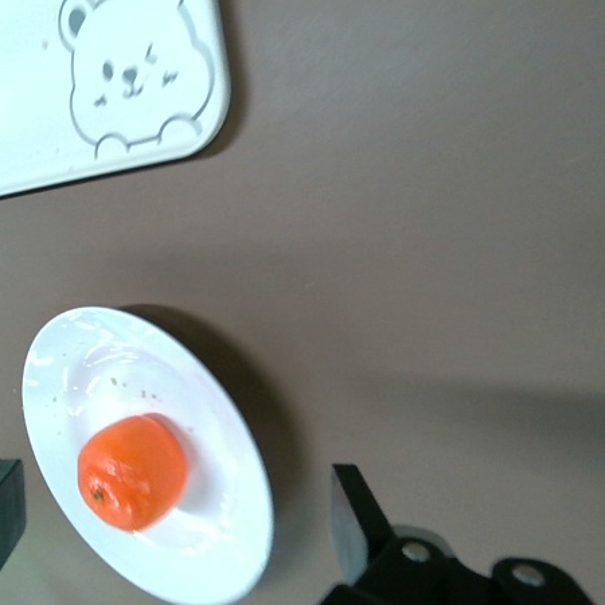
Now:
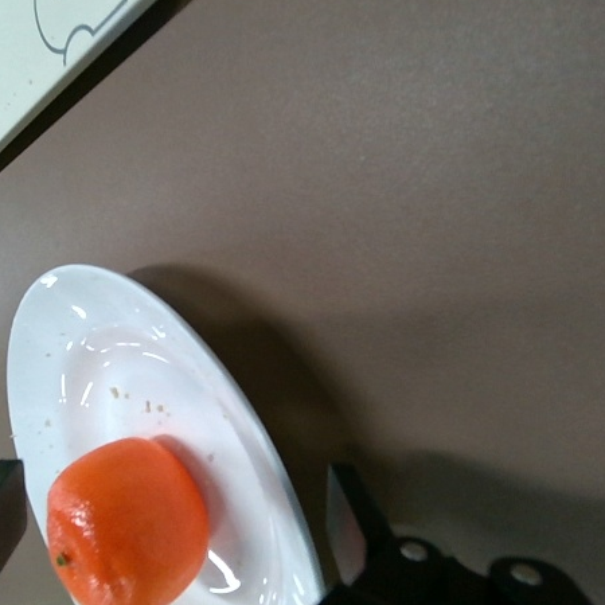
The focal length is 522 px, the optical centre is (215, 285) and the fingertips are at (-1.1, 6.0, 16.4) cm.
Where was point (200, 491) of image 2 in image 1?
[181, 449]
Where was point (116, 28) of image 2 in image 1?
[153, 158]
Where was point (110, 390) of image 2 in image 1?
[110, 379]
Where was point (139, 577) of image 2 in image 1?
[149, 503]
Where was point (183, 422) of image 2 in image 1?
[172, 406]
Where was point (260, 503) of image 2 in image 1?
[227, 458]
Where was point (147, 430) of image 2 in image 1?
[140, 409]
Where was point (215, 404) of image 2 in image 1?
[200, 399]
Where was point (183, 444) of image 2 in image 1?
[169, 419]
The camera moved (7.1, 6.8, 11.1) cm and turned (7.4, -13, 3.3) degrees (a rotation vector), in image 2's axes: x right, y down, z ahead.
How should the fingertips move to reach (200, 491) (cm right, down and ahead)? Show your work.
Match in image 1: (181, 449)
Lens distortion: small
With the camera's turn undone = (181, 449) rotated by (-7.4, 13, -3.3) degrees = (314, 528)
Shift in x = 314 - 200 = 114 px
Pixels from centre = 314 - 215 = 99 px
Depth = (focal length · move right - pixels from centre · move ahead) / shift = (522 · 7.1 - 99 · 11.1) / 114 = (3706.2 - 1098.9) / 114 = 2607.3 / 114 = 22.9 cm
Right of the camera = (x - centre x) · depth / focal length = (200 - 215) · 22.9 / 522 = -0.7 cm
Down from the camera = (y - centre y) · depth / focal length = (491 - 285) · 22.9 / 522 = 9.0 cm
From the fingertips = (right, down, depth) - fingertips = (-0.7, 9.0, 22.9) - (-1.1, 6.0, 16.4) = (0.4, 3.0, 6.5) cm
Between the fingers? no
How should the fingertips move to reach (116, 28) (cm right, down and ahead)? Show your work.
Match in image 1: (153, 158)
Lens distortion: small
With the camera's turn undone = (153, 158) rotated by (-7.4, 13, -3.3) degrees = (267, 228)
Shift in y = 228 - 28 = 200 px
Pixels from centre = 228 - 285 = -57 px
Depth = (focal length · move down - pixels from centre · move ahead) / shift = (522 · 6.8 - (-57) · 11.1) / 200 = (3549.6 - (-632.7)) / 200 = 4182.3 / 200 = 20.9 cm
Right of the camera = (x - centre x) · depth / focal length = (116 - 215) · 20.9 / 522 = -4.0 cm
Down from the camera = (y - centre y) · depth / focal length = (28 - 285) · 20.9 / 522 = -10.3 cm
From the fingertips = (right, down, depth) - fingertips = (-4.0, -10.3, 20.9) - (-1.1, 6.0, 16.4) = (-2.9, -16.3, 4.5) cm
Between the fingers? no
